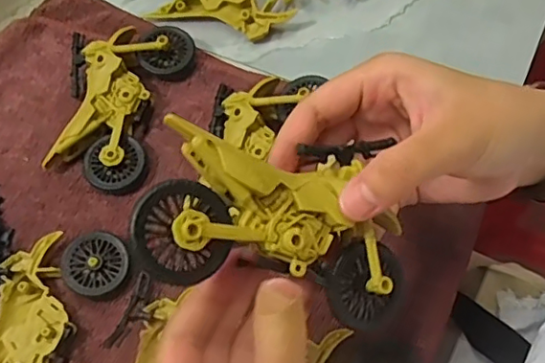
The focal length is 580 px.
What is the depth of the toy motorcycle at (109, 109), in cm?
36.1
